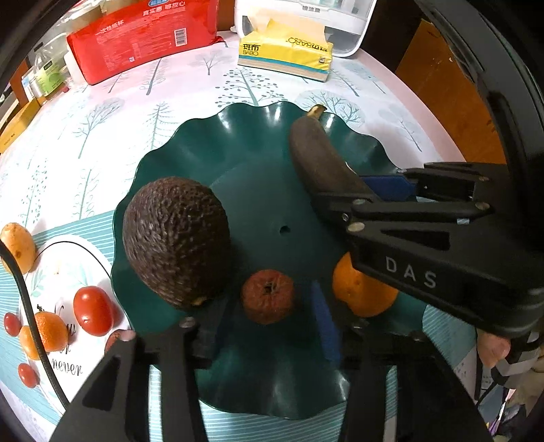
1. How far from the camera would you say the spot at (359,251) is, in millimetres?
Around 73 mm.
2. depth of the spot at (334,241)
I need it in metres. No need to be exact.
I'd say 0.15 m.
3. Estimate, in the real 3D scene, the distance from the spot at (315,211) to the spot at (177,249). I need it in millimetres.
Just about 103 mm.
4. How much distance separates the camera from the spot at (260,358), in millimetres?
Approximately 111 mm.
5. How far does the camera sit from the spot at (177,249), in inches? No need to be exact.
About 3 in from the camera.
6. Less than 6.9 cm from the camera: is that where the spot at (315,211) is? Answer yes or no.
No
